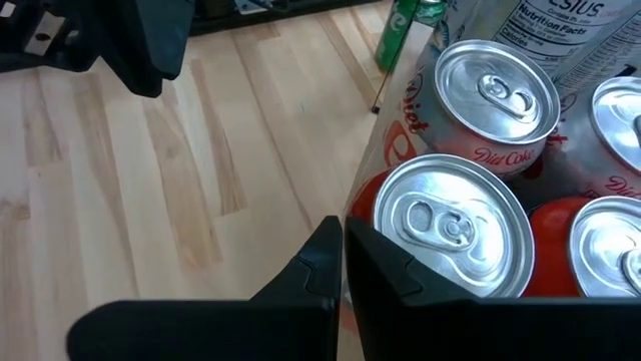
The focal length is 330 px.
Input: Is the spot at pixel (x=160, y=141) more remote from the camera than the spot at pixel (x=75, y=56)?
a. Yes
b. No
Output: a
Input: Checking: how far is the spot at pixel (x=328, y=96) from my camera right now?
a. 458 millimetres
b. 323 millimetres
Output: a
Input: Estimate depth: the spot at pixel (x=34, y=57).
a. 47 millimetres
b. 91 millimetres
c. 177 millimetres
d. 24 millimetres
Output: c
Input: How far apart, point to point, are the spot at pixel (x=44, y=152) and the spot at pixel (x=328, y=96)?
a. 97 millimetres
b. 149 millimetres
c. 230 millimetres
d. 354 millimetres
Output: d
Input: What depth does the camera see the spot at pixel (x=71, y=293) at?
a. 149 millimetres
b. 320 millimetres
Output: b
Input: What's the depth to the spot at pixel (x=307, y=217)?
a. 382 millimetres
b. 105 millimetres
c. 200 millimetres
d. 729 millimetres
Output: a
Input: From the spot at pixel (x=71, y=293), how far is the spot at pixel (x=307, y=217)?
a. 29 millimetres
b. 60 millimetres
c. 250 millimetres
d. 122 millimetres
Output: c
